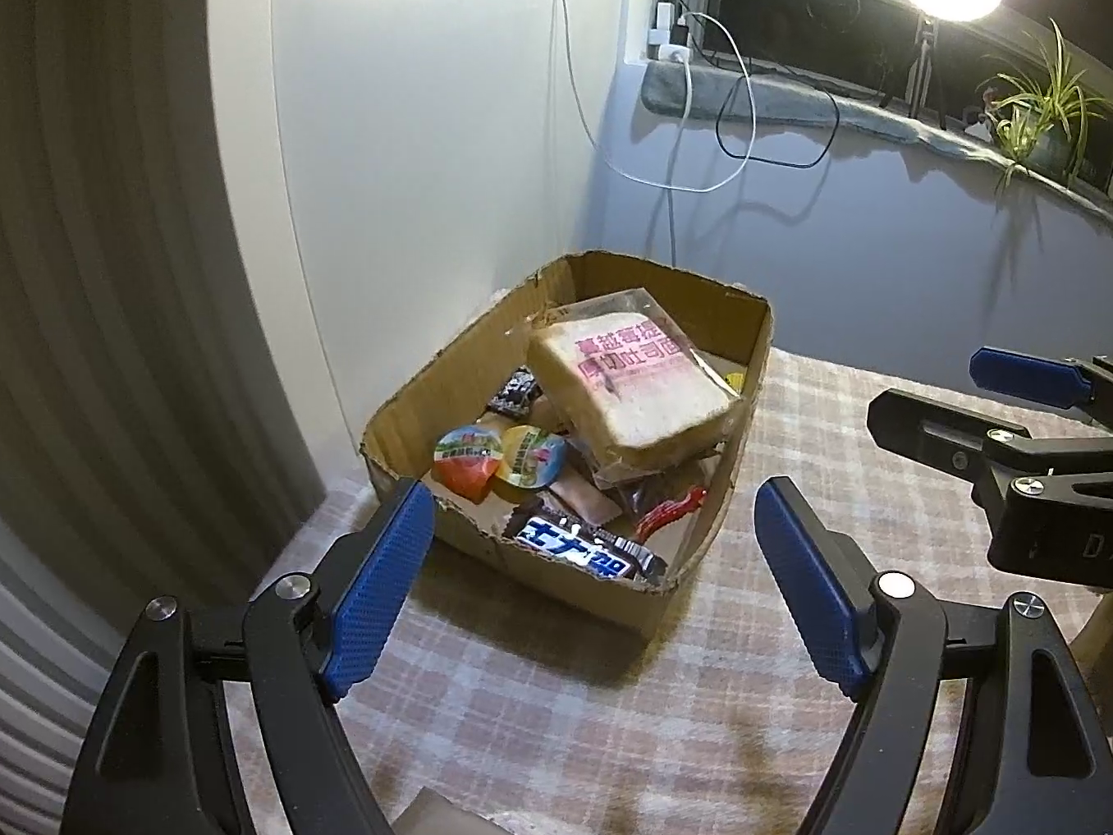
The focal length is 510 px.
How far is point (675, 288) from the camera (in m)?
0.395
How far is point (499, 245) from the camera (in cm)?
46.8
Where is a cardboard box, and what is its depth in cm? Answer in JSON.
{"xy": [729, 323], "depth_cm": 38.6}
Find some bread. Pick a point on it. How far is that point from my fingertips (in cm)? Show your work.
Where the fingertips would meet: at (594, 480), depth ≈ 13.1 cm
Bread: at (643, 401), depth ≈ 26.3 cm
Forward = object depth - fingertip depth = 26.3 - 13.1 = 13.2 cm
Right of the fingertips ≈ 2.5 cm
Down from the fingertips ≈ -0.8 cm
Straight-line distance = √(forward² + right² + down²) = √(13.2² + 2.5² + (-0.8)²) = 13.5 cm
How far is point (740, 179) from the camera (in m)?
0.731
